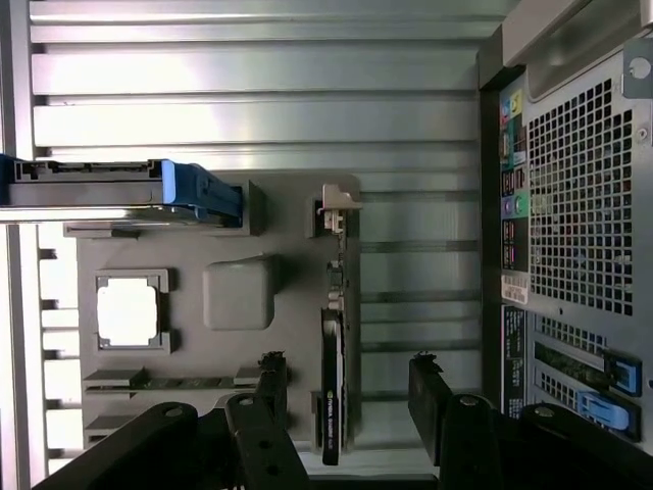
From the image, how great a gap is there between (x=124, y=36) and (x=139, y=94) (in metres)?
0.046

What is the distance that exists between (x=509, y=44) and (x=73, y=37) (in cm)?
32.1

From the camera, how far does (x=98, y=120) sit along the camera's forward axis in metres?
0.312

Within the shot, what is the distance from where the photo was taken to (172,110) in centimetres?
31.2

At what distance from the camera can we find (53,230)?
315mm

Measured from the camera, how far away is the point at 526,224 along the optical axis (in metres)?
0.265

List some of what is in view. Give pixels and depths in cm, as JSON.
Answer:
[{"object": "square silver processor", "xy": [128, 311], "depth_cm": 29.3}, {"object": "gpu", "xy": [332, 348], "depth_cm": 23.7}, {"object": "ribbed metal table", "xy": [256, 92], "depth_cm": 31.2}, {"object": "narrow green memory stick", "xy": [174, 383], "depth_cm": 29.7}]

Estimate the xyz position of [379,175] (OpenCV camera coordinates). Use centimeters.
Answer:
(4.2, -5.9, 31.4)

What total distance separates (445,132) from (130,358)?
0.984 ft

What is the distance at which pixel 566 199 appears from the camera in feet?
0.732

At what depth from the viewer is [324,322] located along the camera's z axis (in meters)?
0.244

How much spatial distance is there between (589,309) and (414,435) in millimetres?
177

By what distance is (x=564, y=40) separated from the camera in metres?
0.239

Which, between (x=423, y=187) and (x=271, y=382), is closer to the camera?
(x=271, y=382)

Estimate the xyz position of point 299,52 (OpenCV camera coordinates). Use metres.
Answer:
(-0.020, -0.153, 0.311)

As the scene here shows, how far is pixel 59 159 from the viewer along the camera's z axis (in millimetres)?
314

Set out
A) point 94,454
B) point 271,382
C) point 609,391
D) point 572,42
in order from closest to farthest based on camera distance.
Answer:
1. point 94,454
2. point 271,382
3. point 609,391
4. point 572,42

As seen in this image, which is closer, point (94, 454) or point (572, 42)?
point (94, 454)
